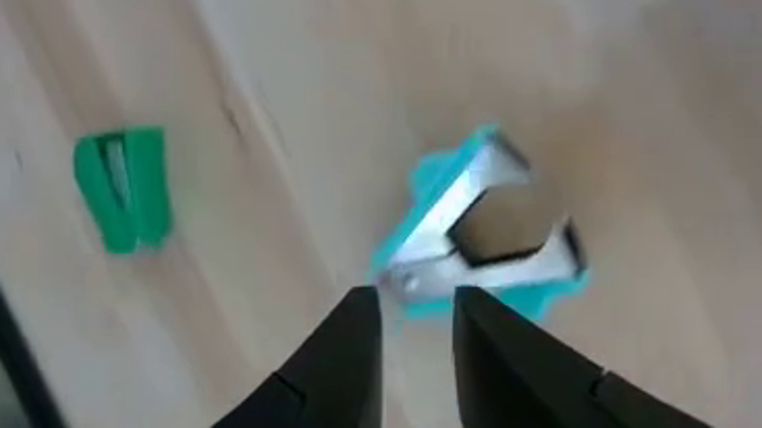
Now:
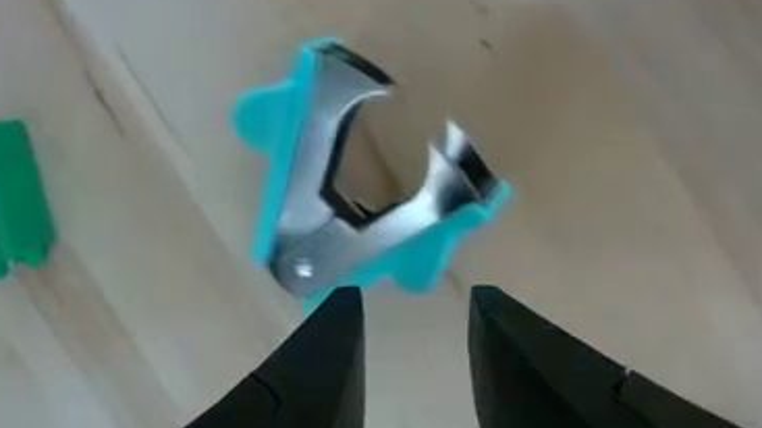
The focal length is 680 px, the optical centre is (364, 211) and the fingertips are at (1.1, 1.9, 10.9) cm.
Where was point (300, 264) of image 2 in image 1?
[409, 282]
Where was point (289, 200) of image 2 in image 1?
[415, 233]
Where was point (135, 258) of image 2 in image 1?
[239, 250]
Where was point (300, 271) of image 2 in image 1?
[407, 286]
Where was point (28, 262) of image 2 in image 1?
[149, 242]
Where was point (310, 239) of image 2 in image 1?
[423, 265]
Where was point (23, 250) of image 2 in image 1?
[150, 231]
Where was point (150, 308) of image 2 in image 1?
[244, 293]
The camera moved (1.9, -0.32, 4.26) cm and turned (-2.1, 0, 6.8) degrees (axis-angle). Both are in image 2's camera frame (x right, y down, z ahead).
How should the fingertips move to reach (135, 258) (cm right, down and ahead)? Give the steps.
Same point in image 1: (239, 250)
Lens distortion: small
Without the rotation = (239, 250) rotated by (2.1, 0, -6.8) degrees = (243, 240)
Parallax in x = 243 - 135 = 108 px
Pixels from centre = 243 - 364 = -121 px
Depth = (focal length * move right - pixels from centre * move ahead) / parallax = (680 * 1.9 - (-121) * 4.26) / 108 = (1292 - (-515.46)) / 108 = 1807.46 / 108 = 16.7 cm
Right of the camera = (x - centre x) * depth / focal length = (135 - 364) * 16.7 / 680 = -5.6 cm
Down from the camera = (y - centre y) * depth / focal length = (258 - 211) * 16.7 / 680 = 1.2 cm
Offset = (right, down, depth) - fingertips = (-5.6, 1.2, 16.7) - (1.1, 1.9, 10.9) = (-6.7, -0.7, 5.8) cm
If I closed now, would that point be between the fingertips? no
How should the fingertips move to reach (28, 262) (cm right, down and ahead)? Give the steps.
Same point in image 1: (149, 242)
Lens distortion: small
Without the rotation = (149, 242) rotated by (2.1, 0, -6.8) degrees = (153, 242)
Parallax in x = 153 - 28 = 125 px
Pixels from centre = 153 - 364 = -211 px
Depth = (focal length * move right - pixels from centre * move ahead) / parallax = (680 * 1.9 - (-211) * 4.26) / 125 = (1292 - (-898.86)) / 125 = 2190.86 / 125 = 17.5 cm
Right of the camera = (x - centre x) * depth / focal length = (28 - 364) * 17.5 / 680 = -8.6 cm
Down from the camera = (y - centre y) * depth / focal length = (262 - 211) * 17.5 / 680 = 1.3 cm
Offset = (right, down, depth) - fingertips = (-8.6, 1.3, 17.5) - (1.1, 1.9, 10.9) = (-9.7, -0.6, 6.6) cm
If I closed now, would that point be between the fingertips? no
